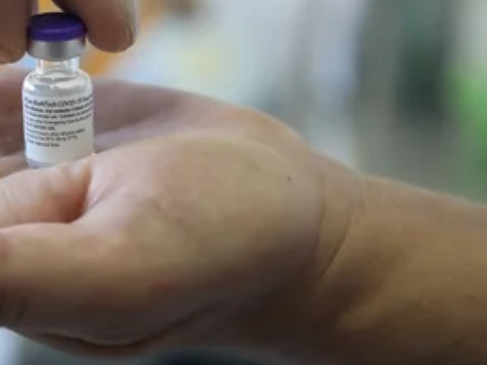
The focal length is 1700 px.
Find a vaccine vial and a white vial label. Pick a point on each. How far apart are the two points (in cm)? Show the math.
Vaccine vial: pixel (57, 92), depth ≈ 40.9 cm
White vial label: pixel (57, 127), depth ≈ 40.5 cm
Offset across the image ≈ 0.9 cm
Depth offset = 40.9 - 40.5 = 0.4 cm
Distance = √(offset across the image² + depth offset²) = √(0.9² + 0.4²) = 1.0 cm
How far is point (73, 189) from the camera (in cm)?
38.0
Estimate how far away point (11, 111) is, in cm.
44.2
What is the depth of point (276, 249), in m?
0.380
